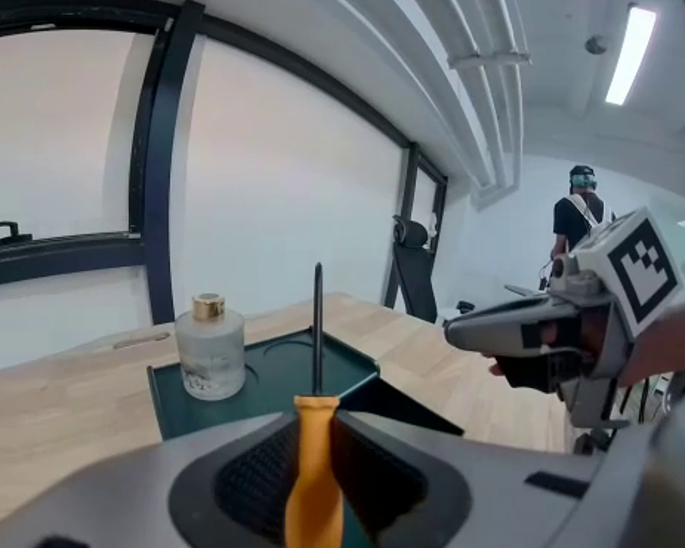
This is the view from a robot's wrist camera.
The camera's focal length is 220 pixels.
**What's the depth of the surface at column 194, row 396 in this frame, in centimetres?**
About 15.8 centimetres

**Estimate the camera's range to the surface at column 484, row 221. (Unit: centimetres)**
About 274.5 centimetres

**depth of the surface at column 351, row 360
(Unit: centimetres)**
About 27.3 centimetres

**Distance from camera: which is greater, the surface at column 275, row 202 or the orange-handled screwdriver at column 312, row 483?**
The surface at column 275, row 202

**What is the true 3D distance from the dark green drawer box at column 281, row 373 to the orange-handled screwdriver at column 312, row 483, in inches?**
About 5.9 inches

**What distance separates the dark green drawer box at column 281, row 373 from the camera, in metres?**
About 0.224 metres

